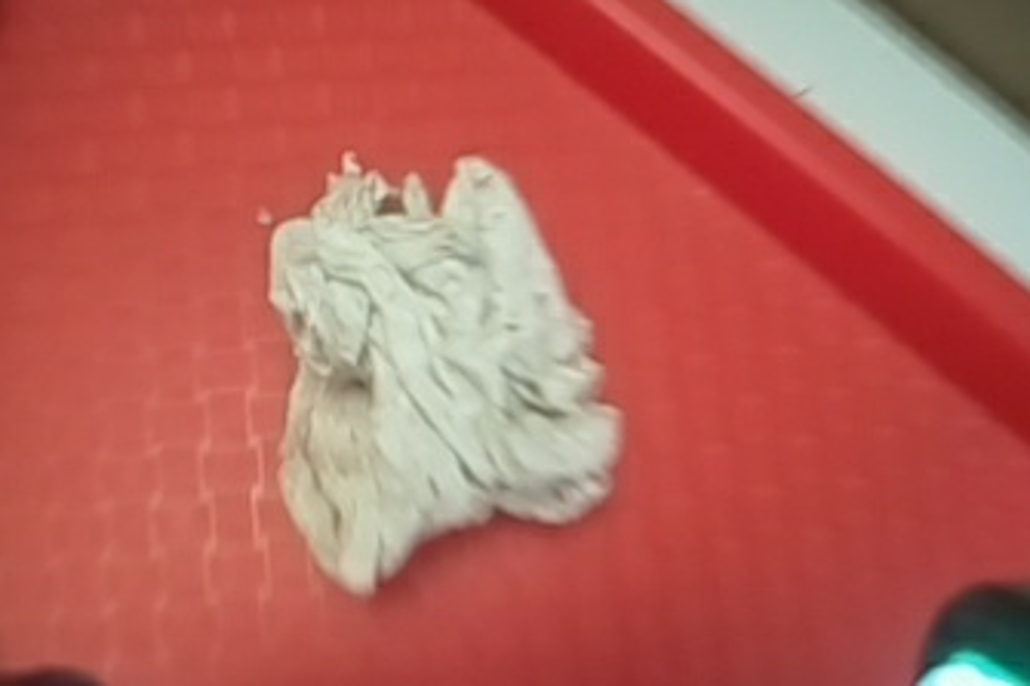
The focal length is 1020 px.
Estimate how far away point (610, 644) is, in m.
0.169
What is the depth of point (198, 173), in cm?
17.4
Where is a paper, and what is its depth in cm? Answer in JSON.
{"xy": [425, 373], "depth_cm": 13.9}
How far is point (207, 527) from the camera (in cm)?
16.3
